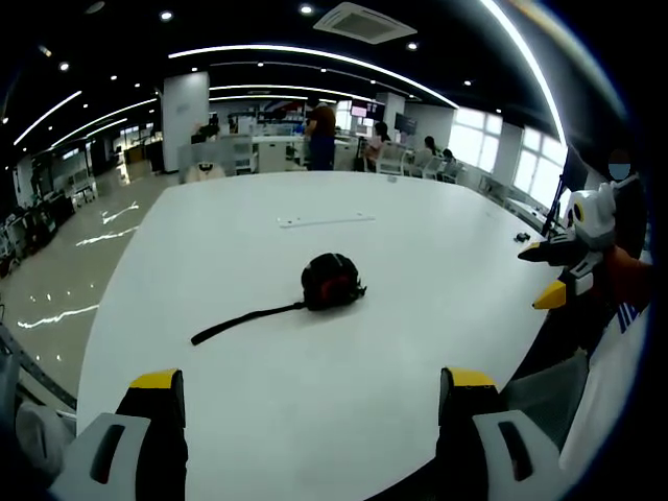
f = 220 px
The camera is 26.9cm above the table.
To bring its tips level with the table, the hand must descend 15.4cm.
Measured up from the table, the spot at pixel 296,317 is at 0.0cm.
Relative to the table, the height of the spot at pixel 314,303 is 1.9cm.
